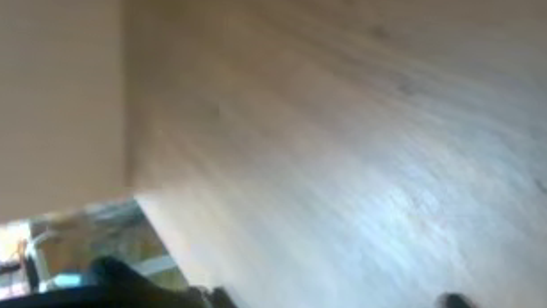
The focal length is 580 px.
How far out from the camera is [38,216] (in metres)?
0.923

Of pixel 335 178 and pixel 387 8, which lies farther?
pixel 335 178

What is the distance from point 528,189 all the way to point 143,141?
0.651 meters

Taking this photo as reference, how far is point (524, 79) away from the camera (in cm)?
26.1

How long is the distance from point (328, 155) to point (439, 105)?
4.85 inches

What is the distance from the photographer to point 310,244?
1.543 feet

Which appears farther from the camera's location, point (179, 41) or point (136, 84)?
point (136, 84)

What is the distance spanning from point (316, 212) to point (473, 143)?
0.178m

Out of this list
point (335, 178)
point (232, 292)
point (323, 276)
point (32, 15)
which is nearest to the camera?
point (335, 178)

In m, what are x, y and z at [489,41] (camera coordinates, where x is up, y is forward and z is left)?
(0.056, 0.276, -0.108)

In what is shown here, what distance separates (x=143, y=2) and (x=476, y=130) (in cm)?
55.9

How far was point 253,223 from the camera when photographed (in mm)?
558

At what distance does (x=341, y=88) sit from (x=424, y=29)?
0.092 m

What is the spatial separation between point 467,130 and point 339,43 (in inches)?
4.84

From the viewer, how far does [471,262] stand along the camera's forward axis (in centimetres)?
31.5

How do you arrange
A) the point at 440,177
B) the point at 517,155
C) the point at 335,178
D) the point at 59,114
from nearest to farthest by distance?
the point at 517,155 → the point at 440,177 → the point at 335,178 → the point at 59,114

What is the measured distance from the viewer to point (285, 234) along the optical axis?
19.89 inches

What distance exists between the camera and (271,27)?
466mm

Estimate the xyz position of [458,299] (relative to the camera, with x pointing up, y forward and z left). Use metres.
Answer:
(-0.083, 0.326, -0.106)

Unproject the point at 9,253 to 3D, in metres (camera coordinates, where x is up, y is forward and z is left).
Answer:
(-0.370, 2.315, 0.986)

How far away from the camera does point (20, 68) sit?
81.6 cm

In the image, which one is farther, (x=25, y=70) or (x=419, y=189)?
(x=25, y=70)

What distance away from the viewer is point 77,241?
2.436m
